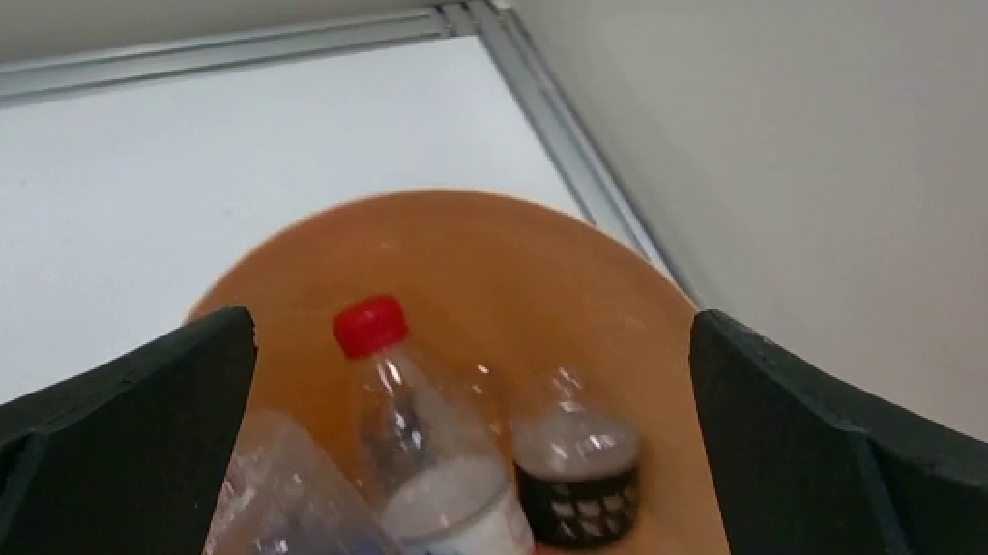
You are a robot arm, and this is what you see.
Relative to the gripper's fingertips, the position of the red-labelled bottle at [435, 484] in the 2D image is lower.
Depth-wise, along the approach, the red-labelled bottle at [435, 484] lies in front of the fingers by 6 cm.
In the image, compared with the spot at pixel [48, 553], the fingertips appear higher.
